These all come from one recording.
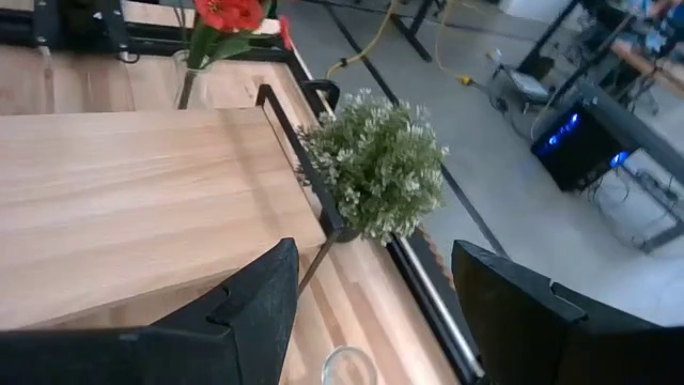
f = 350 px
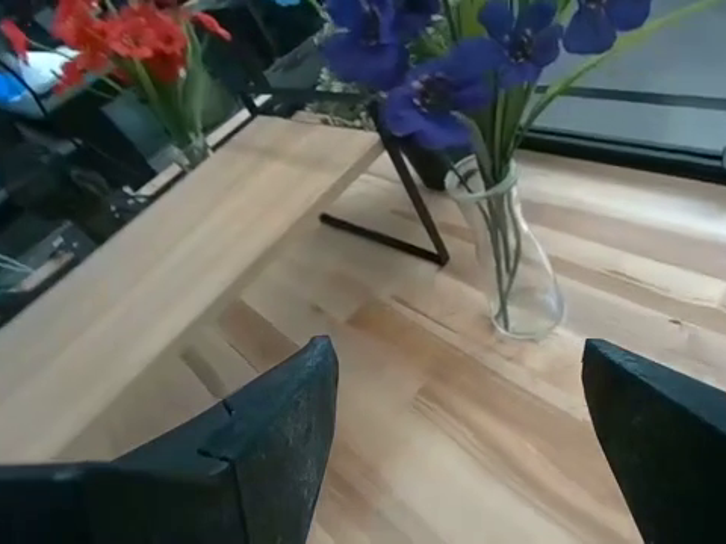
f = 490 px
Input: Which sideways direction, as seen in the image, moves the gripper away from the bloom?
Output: Left
